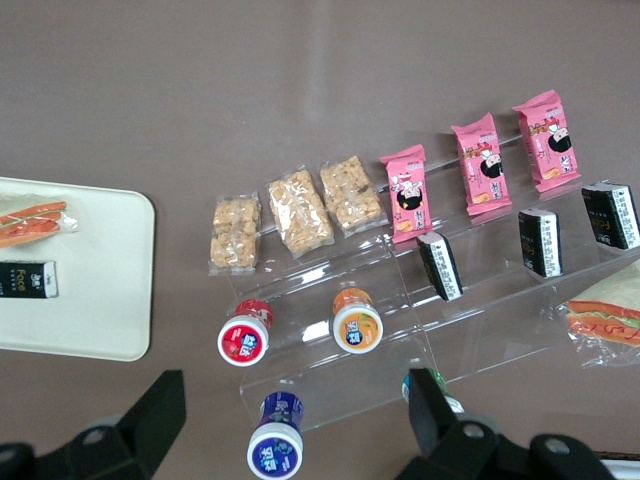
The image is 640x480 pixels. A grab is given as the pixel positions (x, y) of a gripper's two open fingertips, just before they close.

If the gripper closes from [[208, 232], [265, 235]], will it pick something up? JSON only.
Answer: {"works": true}

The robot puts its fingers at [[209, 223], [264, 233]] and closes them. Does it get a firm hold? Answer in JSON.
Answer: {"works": true}

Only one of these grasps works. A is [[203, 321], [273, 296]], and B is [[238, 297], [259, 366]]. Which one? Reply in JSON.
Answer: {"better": "B", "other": "slips"}

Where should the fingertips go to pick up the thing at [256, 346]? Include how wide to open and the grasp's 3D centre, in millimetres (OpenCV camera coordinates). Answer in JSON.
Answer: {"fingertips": [[218, 319], [276, 346]], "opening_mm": 75, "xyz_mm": [-90, 108, 453]}

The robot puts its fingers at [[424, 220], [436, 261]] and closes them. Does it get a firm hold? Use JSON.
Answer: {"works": false, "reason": "finger_hits_object"}

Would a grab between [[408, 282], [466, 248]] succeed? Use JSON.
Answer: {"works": true}

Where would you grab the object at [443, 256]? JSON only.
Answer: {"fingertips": [[416, 271], [456, 256]]}

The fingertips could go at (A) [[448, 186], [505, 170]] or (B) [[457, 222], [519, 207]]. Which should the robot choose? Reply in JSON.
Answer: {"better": "A", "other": "off_balance"}

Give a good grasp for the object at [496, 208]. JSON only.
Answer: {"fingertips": [[445, 178], [505, 168]]}

